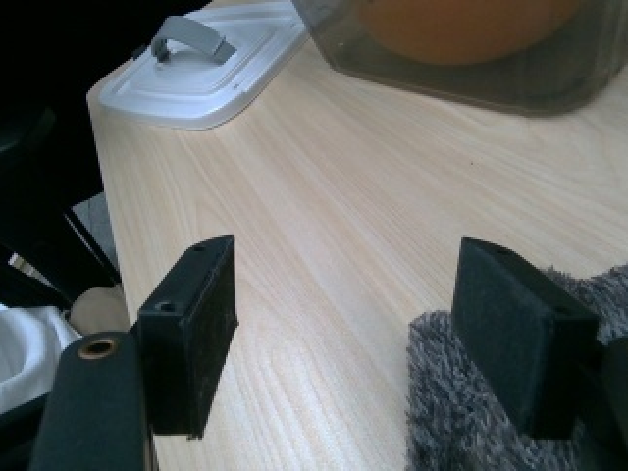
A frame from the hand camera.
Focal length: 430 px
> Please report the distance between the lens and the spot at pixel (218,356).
8.6 centimeters or so.
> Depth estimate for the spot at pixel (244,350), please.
The depth is 20.6 centimeters.
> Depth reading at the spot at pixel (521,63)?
I'd estimate 20.1 centimeters.
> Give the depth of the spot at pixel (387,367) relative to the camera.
Somewhere near 17.4 centimeters.
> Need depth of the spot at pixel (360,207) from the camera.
Its depth is about 23.3 centimeters.
